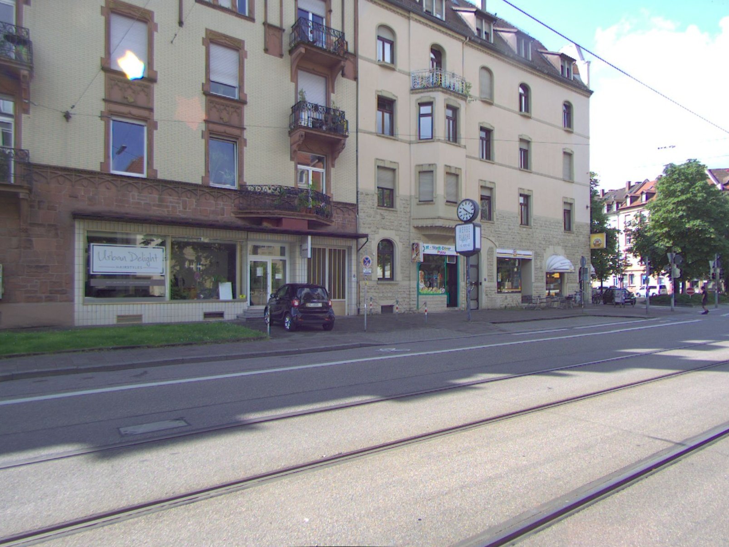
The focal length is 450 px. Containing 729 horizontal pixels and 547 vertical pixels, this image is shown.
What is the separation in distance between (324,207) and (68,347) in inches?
486

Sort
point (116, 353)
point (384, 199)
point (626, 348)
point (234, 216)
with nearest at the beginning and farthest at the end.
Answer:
point (116, 353) < point (626, 348) < point (234, 216) < point (384, 199)

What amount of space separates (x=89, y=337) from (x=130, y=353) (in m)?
1.56

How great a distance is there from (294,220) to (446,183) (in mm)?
9202

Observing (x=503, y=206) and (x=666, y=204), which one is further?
(x=666, y=204)

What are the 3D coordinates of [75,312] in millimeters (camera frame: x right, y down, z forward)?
(-9584, 1221, 14447)

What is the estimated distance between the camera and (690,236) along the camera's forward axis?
143 ft

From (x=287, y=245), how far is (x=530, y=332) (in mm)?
10506

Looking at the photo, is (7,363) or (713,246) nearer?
(7,363)

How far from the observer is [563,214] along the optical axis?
109 ft

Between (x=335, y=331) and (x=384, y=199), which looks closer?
(x=335, y=331)

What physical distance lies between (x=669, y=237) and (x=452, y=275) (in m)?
30.5

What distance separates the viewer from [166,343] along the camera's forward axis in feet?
35.3

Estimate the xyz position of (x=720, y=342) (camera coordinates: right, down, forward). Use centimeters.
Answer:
(907, 169, 1184)

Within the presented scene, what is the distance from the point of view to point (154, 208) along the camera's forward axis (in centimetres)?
1600

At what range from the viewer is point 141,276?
18907mm

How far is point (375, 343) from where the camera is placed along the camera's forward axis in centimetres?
1241

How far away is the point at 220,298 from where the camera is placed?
57.0ft

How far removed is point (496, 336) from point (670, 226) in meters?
38.8

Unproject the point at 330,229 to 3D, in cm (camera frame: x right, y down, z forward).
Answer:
(-149, -184, 1942)

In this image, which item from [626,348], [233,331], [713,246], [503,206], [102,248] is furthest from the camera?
[713,246]

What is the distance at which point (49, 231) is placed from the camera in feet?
46.1

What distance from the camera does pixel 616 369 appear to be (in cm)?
810
